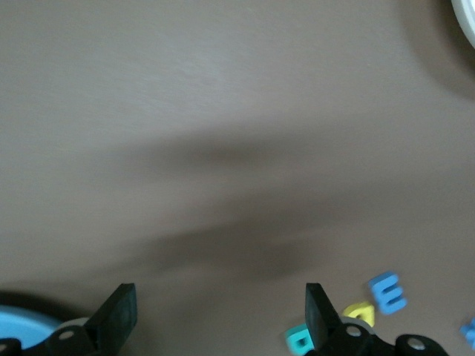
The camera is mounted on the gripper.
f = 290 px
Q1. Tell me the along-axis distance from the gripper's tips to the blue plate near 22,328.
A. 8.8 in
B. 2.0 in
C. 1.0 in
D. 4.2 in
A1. B

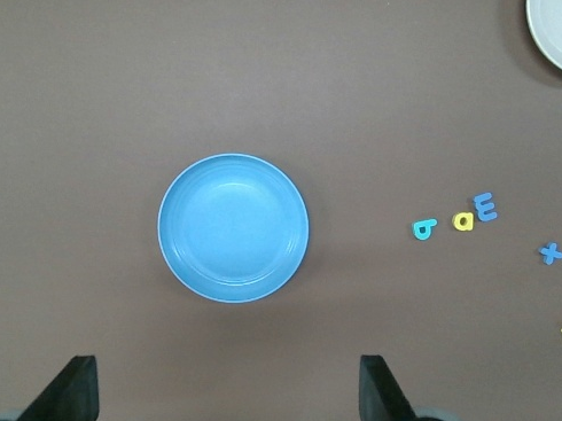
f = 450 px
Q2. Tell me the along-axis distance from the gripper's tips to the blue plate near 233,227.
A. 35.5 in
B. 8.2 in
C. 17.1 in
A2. C

